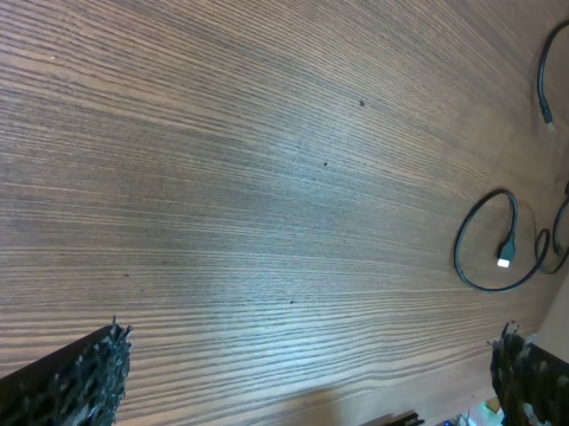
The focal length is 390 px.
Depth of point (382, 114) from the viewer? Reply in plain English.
Somewhere near 313 mm.

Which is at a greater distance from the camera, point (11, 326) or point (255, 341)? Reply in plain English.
Point (255, 341), it's more distant.

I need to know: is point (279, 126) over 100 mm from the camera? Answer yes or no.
Yes.

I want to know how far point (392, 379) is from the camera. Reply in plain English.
Its depth is about 501 mm.

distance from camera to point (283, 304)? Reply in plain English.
The depth is 336 mm.

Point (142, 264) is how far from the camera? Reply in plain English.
I'd say 254 mm.

